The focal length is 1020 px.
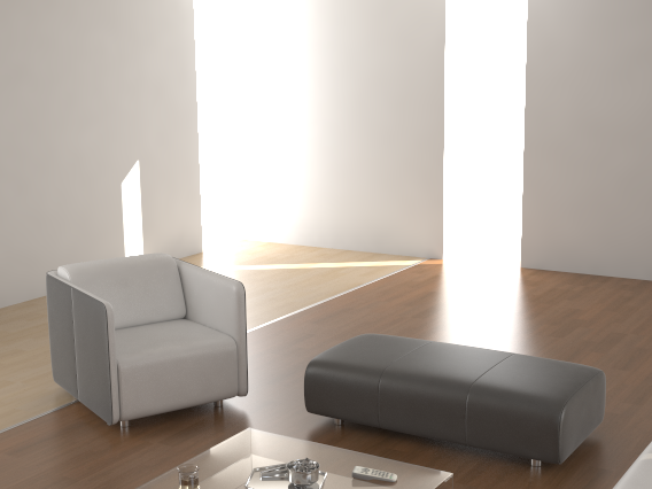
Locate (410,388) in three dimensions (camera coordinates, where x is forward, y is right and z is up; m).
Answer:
(4.65, 0.38, -0.66)

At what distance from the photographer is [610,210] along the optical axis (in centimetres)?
811

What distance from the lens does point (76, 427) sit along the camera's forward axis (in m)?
4.97

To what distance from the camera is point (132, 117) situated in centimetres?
844

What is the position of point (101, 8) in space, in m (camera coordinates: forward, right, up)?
(8.02, -1.78, 1.87)

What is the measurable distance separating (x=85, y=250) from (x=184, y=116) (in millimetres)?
1650

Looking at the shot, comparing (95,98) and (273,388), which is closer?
(273,388)

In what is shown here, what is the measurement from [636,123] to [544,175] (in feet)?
2.70

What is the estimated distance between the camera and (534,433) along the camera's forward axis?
436 cm

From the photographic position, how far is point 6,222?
24.1 feet

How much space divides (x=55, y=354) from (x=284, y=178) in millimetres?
4535

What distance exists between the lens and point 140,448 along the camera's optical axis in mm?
4702

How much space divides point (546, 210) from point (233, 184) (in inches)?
124

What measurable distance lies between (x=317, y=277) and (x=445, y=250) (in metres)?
1.32

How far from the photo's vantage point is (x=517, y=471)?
4436mm

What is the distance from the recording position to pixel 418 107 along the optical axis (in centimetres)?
882

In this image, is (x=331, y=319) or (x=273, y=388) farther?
(x=331, y=319)

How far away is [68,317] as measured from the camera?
5168 millimetres

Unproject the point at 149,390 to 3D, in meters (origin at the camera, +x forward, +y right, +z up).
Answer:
(4.91, -0.86, -0.71)

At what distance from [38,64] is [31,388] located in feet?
9.61

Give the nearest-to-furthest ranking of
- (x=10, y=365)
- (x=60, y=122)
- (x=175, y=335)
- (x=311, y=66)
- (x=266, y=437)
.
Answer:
(x=266, y=437) → (x=175, y=335) → (x=10, y=365) → (x=60, y=122) → (x=311, y=66)

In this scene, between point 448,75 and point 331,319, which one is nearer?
point 331,319

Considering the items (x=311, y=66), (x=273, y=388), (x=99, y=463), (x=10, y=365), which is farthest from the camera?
(x=311, y=66)
